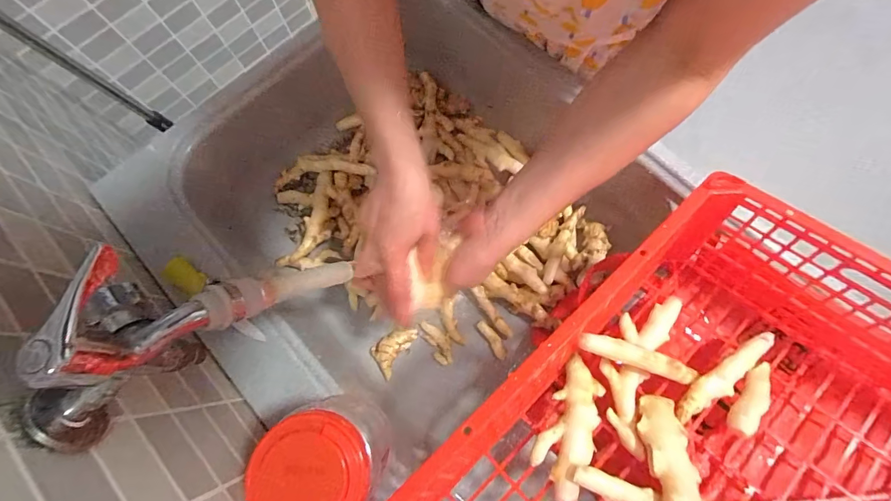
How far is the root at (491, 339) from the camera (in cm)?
58.4
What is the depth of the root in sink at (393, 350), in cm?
58.0
